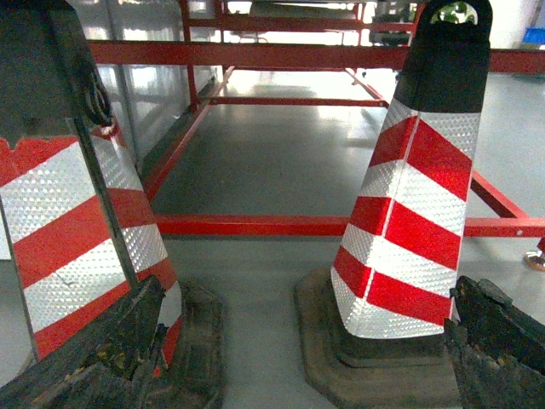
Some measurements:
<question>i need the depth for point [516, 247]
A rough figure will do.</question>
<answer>Around 1049 mm.</answer>
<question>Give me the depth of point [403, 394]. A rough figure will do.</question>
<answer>Estimated at 610 mm.</answer>
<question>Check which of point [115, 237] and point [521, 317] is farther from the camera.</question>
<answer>Probably point [115, 237].</answer>
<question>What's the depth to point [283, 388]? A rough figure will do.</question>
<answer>The camera is 640 mm from point [283, 388].</answer>
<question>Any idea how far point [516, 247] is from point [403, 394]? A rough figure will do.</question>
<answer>It comes to 704 mm.</answer>
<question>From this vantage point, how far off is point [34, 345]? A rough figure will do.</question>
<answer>About 434 mm.</answer>
